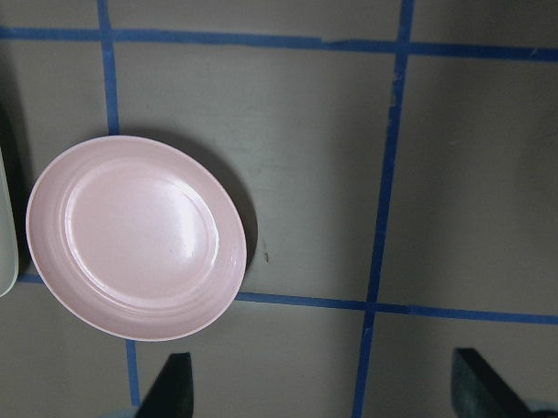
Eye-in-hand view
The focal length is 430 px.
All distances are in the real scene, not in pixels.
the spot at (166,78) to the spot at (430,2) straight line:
22 cm
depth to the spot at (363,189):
38 cm
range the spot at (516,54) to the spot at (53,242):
43 cm
